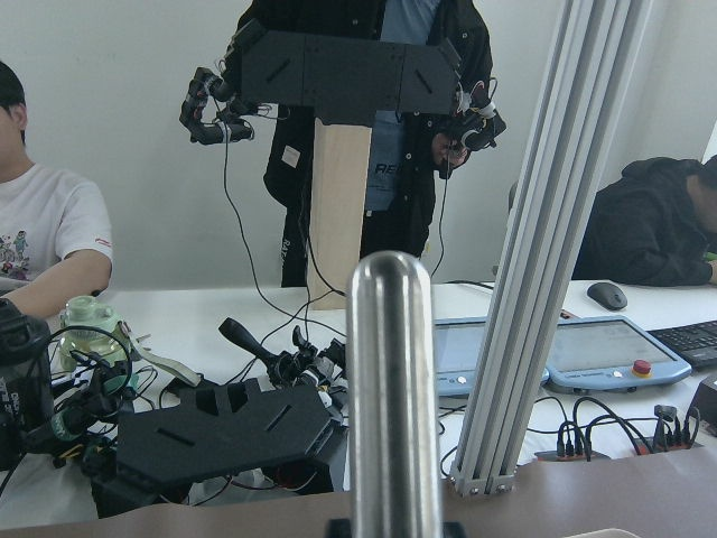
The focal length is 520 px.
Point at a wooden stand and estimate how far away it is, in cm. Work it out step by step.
Location: (342, 146)
Endpoints: (334, 287), (343, 125)
Apparent size = √((343 - 334)² + (287 - 125)²) = 162 px
True size ≈ 34.0 cm
Depth = focal length × true size / apparent size = 520 × 34.0 / 162 = 109.1 cm
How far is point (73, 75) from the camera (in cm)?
206.3
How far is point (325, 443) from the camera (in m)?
0.620
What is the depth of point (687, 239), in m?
1.499
